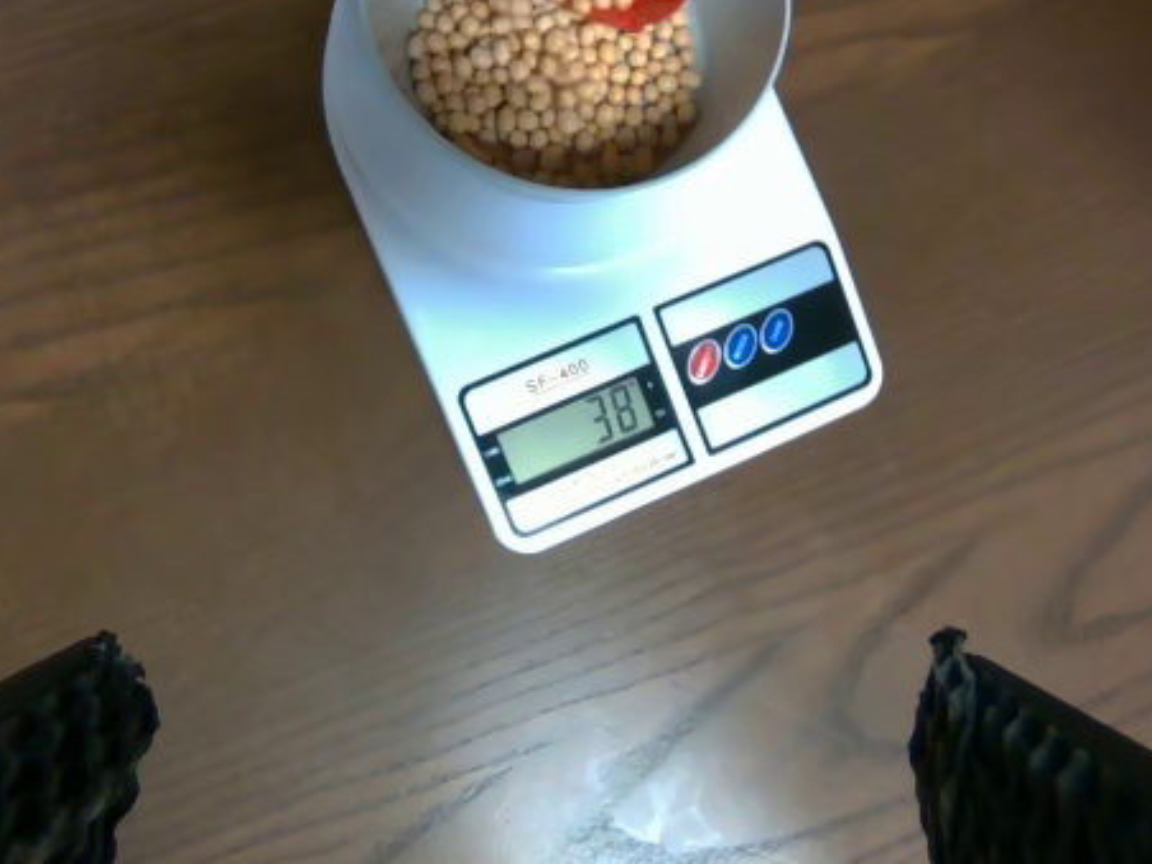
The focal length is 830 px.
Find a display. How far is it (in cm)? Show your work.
Position in the image: (602, 416)
Endpoints: (505, 460), (644, 400)
Size in pixels = √((644 − 505)² + (460 − 400)²) = 151 px
Real size ≈ 5.2 cm
Depth = focal length × real size / size in pixels = 830 × 5.2 / 151 = 28.6 cm
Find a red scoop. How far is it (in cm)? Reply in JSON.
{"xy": [661, 1], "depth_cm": 21.8}
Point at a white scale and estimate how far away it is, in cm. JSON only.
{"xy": [638, 365], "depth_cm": 28.6}
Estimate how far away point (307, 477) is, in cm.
29.1
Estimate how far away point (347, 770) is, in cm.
28.6
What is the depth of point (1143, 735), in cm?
31.8
